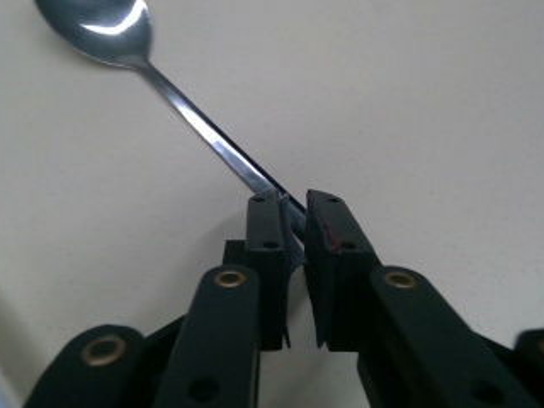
**Tell me the distance from the viewpoint to the spoon at column 177, row 94.**
Around 137 mm.

**What's the camera depth reading for the point at column 164, row 48?**
Around 145 mm.

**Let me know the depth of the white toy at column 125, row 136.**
Can't see any white toy.

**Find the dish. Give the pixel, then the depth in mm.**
Not found.

**Can you tell how far the point at column 33, row 184 is from the camera?**
Around 119 mm.

